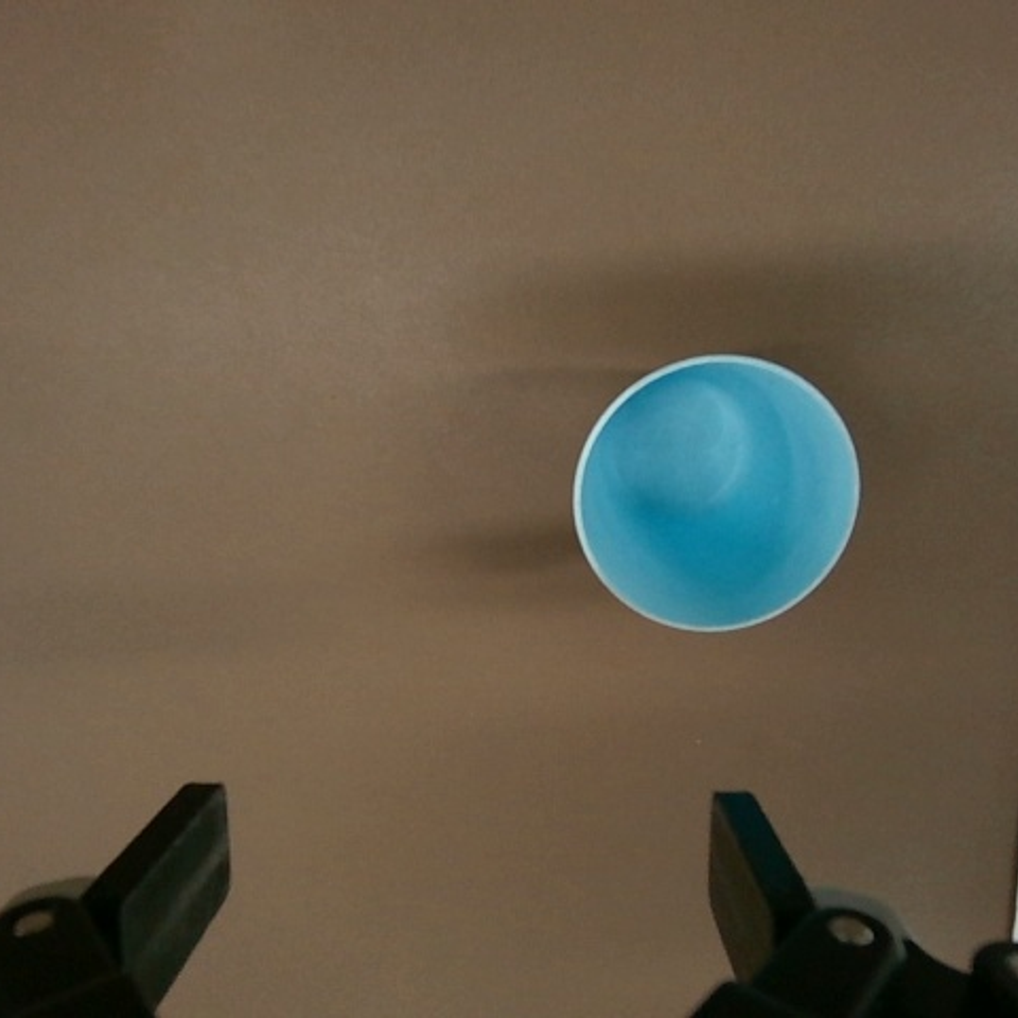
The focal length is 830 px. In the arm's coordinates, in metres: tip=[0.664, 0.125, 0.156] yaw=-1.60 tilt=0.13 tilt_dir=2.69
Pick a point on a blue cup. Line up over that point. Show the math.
Blue cup: pixel (715, 499)
Where the gripper would land: (517, 593)
Offset right in the image ≈ 0.074 m
Offset up in the image ≈ 0.036 m
Image right, in the arm's axes = (cos(yaw), sin(yaw)) = (cos(-1.60), sin(-1.60)) = (-0.029, -1.000)
Image up, in the arm's axes = (-sin(yaw), cos(yaw)) = (1.000, -0.029)
Move = offset right × image right + offset up × image up = 0.074 × (-0.029, -1.000) + 0.036 × (1.000, -0.029) = (0.034, -0.075) m
New position = tip + move = (0.664, 0.125) + (0.034, -0.075) = (0.698, 0.050) m
Distance to move = √(0.034² + (-0.075)²) = 0.082 m
Lined up before the move (within 0.02 m)? 0.082 ≥ 0.02, so no
